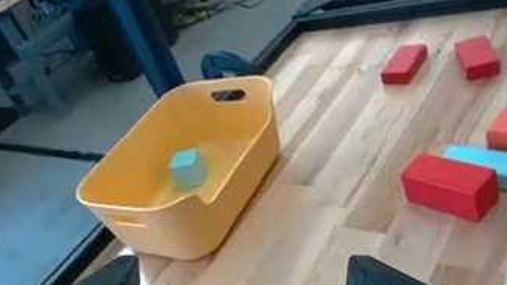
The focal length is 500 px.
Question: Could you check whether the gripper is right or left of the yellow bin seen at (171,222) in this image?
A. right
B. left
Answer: A

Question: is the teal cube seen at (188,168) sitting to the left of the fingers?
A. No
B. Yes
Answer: B

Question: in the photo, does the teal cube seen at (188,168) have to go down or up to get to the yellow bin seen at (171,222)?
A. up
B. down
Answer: B

